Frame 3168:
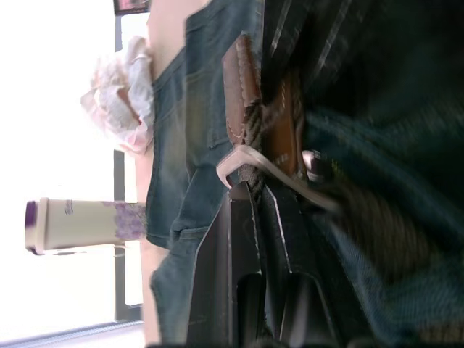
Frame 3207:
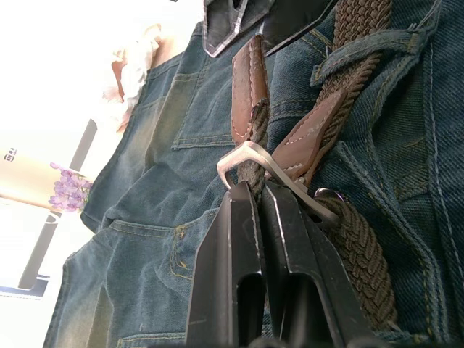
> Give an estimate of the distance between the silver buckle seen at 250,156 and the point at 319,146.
3.5 cm.
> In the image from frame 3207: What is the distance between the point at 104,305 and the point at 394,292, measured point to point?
26.3 cm.
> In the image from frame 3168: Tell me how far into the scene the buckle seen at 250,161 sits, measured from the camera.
9.1 cm.
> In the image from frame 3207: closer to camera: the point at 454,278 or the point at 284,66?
The point at 454,278.
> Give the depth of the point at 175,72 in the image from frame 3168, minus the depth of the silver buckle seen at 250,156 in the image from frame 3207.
33.7 cm.
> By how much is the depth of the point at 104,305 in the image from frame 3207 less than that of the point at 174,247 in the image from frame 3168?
8.0 cm.
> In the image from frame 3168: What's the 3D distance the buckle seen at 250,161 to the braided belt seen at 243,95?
2.7 cm.
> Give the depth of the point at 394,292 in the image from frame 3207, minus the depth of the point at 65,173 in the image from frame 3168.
-62.3 cm.
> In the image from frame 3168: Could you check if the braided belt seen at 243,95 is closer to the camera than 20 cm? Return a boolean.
True
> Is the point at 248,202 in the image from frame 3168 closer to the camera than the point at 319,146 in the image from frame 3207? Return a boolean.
True
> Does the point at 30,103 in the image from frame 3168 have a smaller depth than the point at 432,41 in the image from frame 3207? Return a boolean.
False
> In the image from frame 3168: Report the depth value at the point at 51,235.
40.1 cm.
